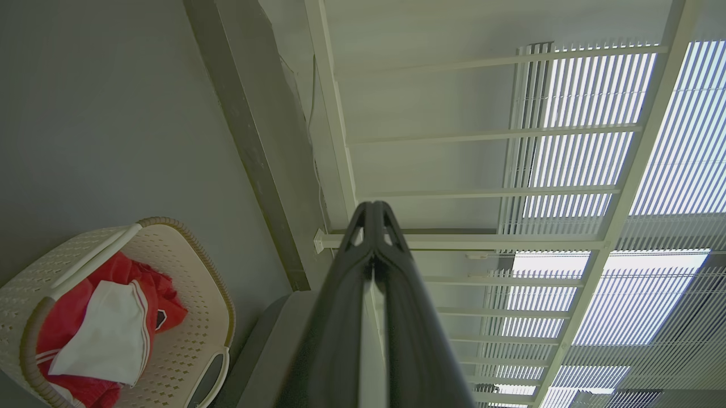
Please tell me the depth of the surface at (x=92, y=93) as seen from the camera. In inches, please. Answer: 16 inches
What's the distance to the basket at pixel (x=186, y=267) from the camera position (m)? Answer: 0.45 meters
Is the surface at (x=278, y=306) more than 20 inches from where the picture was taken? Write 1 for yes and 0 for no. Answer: 1
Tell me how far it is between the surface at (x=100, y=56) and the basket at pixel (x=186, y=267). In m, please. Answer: 0.36 meters
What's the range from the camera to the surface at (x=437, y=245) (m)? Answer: 0.99 meters
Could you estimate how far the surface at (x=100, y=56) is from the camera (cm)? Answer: 41 centimeters
